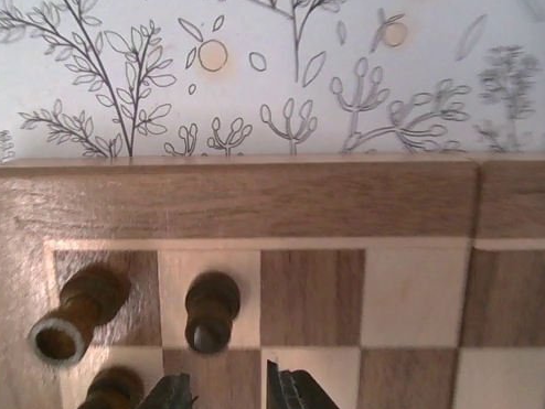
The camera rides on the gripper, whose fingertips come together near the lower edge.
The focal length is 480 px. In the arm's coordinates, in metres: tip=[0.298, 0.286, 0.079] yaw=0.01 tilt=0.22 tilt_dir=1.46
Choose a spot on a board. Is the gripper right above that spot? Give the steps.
Board: at (466, 282)
Spot straight below the gripper: (237, 319)
Offset right in the picture ≈ 0.066 m
Offset up in the picture ≈ 0.009 m
Picture right, in the arm's axes = (cos(yaw), sin(yaw)) = (cos(0.01), sin(0.01)) = (1.000, 0.010)
Picture up, in the arm's axes = (-sin(yaw), cos(yaw)) = (-0.010, 1.000)
Move = offset right · picture right + offset up · picture up = 0.066 · (1.000, 0.010) + 0.009 · (-0.010, 1.000) = (0.066, 0.010) m
New position = tip + move = (0.298, 0.286) + (0.066, 0.010) = (0.364, 0.296) m
Distance to move = √(0.066² + 0.010²) = 0.067 m
Lined up (within 0.02 m)? 0.067 ≥ 0.02, so no
